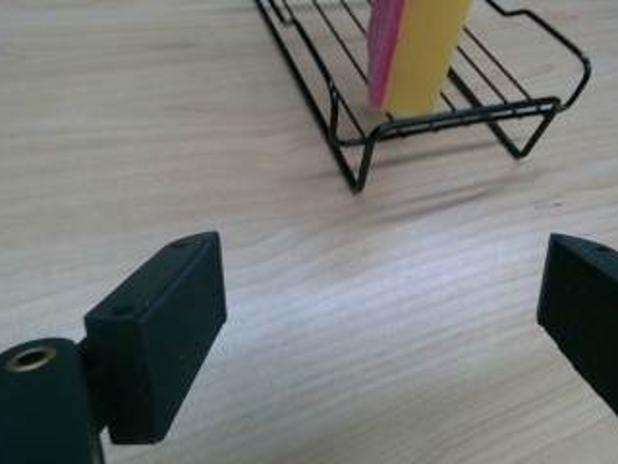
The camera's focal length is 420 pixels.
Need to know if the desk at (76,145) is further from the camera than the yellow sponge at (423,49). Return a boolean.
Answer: True
